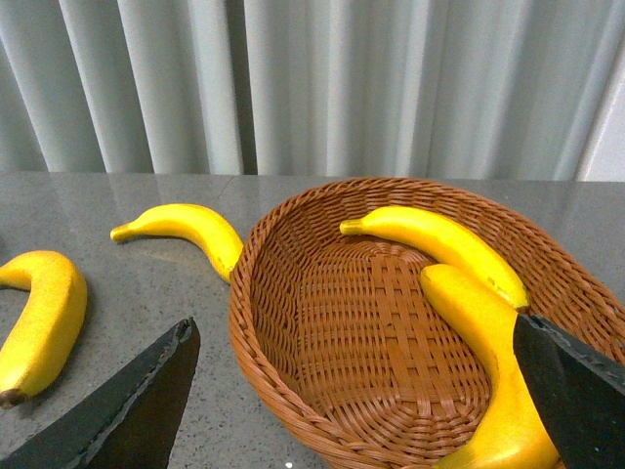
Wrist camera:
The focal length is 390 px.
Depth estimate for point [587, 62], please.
54 centimeters
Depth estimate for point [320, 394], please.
26 centimeters
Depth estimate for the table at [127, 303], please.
35 centimeters
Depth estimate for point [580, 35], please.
53 centimeters
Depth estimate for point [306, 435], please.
17 centimeters
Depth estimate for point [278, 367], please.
25 centimeters
